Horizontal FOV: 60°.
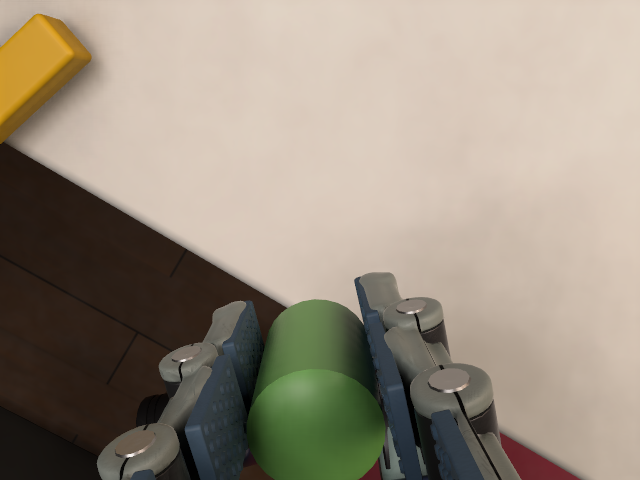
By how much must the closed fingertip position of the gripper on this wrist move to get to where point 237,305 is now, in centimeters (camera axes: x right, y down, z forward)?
(-2.4, -1.2, 1.2)

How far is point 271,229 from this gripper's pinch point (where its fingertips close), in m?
0.14

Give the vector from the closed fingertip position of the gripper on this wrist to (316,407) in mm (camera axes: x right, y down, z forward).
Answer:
(2, 8, -31)

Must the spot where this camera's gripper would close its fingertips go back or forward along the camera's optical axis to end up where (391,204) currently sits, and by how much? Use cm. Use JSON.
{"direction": "forward", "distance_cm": 13.3}

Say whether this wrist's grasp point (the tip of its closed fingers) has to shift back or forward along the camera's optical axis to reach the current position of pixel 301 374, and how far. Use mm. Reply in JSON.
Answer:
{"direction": "back", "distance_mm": 30}

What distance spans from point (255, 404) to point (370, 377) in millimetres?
32

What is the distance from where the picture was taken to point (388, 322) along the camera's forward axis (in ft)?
0.47

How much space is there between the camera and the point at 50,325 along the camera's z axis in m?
1.12

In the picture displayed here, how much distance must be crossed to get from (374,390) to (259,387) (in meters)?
0.03

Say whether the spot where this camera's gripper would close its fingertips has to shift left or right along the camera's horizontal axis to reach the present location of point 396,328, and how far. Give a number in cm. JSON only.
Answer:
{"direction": "right", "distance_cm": 2.2}

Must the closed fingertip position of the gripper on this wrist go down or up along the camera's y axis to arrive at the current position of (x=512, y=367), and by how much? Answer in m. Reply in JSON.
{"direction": "down", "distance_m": 0.042}

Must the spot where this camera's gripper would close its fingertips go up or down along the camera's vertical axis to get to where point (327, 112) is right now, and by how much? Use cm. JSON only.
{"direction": "up", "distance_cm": 10.0}

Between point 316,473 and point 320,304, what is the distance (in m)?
0.06

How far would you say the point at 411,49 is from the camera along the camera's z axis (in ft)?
0.92

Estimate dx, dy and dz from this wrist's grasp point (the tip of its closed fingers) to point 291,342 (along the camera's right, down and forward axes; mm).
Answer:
(-5, -4, -11)

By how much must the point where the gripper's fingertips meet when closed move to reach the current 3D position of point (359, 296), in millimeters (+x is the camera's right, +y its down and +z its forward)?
(16, -15, 7)

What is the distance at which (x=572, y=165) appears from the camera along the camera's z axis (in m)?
0.29

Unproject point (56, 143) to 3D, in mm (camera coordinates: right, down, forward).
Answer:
(-140, -51, 291)

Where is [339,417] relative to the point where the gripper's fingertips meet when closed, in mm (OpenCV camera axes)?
(8, 11, -31)

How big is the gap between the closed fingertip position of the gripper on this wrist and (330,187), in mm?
144
